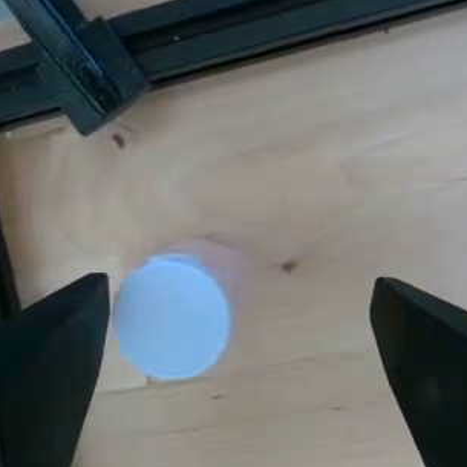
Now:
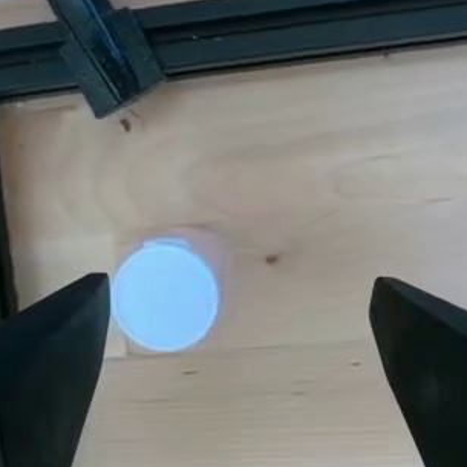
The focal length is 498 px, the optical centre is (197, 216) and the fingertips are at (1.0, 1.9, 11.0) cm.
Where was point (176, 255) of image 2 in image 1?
[183, 271]
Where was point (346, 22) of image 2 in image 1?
out of view
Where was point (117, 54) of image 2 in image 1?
[94, 67]
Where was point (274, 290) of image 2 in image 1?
[293, 298]
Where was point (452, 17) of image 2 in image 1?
out of view
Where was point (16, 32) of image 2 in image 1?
out of view
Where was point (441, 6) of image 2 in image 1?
out of view
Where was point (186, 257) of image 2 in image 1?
[193, 273]
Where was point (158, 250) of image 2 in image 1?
[164, 266]
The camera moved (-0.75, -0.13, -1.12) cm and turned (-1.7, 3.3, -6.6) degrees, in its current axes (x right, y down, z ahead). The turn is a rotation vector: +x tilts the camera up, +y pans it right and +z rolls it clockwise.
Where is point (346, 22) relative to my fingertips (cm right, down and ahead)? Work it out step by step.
Match in image 1: out of view, so can't triangulate
Depth ≈ 14.9 cm
Right of the camera = (x - centre x) * depth / focal length = (346 - 197) * 14.9 / 498 = 4.5 cm
Down from the camera = (y - centre y) * depth / focal length = (22 - 216) * 14.9 / 498 = -5.8 cm
Offset = (right, down, depth) - fingertips = (4.5, -5.8, 14.9) - (1.0, 1.9, 11.0) = (3.5, -7.7, 3.9) cm
Would closing now pinch that exact spot? no
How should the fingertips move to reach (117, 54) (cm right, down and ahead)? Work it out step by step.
Match in image 1: (94, 67)
Lens distortion: small
With the camera's turn undone = (94, 67) rotated by (1.7, -3.3, 6.6) degrees = (82, 36)
Parallax in x = 82 - 117 = -35 px
Pixels from centre = 82 - 197 = -115 px
Depth = (focal length * move right - pixels from centre * move ahead) / parallax = (498 * (-0.75) - (-115) * (-1.12)) / (-35) = (-373.5 - 128.8) / (-35) = -502.3 / (-35) = 14.4 cm
Right of the camera = (x - centre x) * depth / focal length = (117 - 197) * 14.4 / 498 = -2.3 cm
Down from the camera = (y - centre y) * depth / focal length = (54 - 216) * 14.4 / 498 = -4.7 cm
Offset = (right, down, depth) - fingertips = (-2.3, -4.7, 14.4) - (1.0, 1.9, 11.0) = (-3.3, -6.6, 3.4) cm
Would closing now pinch that exact spot? no
